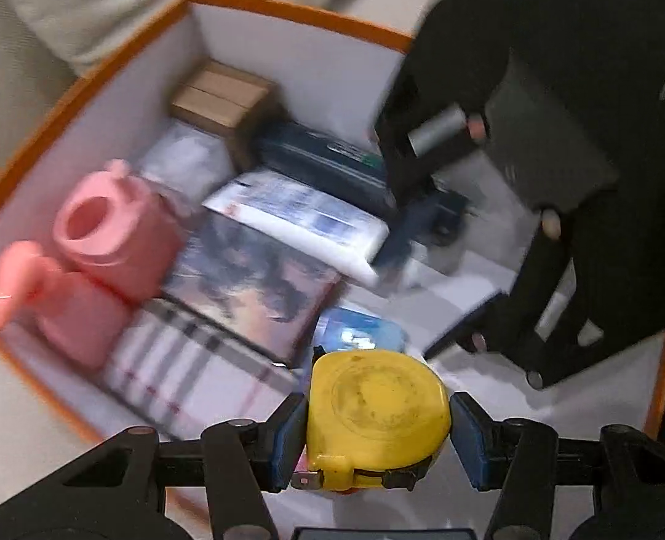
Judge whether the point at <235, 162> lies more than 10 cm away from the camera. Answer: Yep
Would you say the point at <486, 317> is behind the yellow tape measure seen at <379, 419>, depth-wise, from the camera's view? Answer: Yep
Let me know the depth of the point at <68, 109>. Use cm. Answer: Approximately 20.6 cm.
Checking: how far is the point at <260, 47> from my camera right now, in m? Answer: 0.256 m.
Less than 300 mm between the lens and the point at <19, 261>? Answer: Yep
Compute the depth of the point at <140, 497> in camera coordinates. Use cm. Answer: Depth: 7.0 cm.
